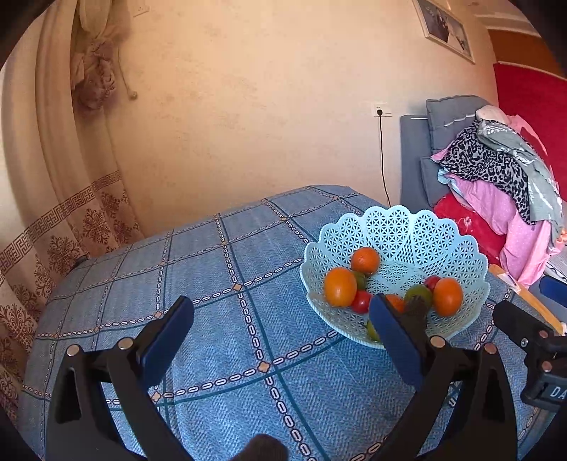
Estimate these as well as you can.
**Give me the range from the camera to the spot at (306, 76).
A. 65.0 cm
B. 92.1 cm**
B

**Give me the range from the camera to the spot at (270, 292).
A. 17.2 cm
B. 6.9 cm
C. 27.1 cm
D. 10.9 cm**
C

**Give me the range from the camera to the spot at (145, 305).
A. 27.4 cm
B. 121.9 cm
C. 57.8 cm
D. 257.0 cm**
A

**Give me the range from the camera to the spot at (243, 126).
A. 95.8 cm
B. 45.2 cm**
A

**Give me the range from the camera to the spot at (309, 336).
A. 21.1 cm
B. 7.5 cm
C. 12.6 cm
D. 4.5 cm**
A

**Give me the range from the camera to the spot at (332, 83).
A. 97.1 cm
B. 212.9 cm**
A

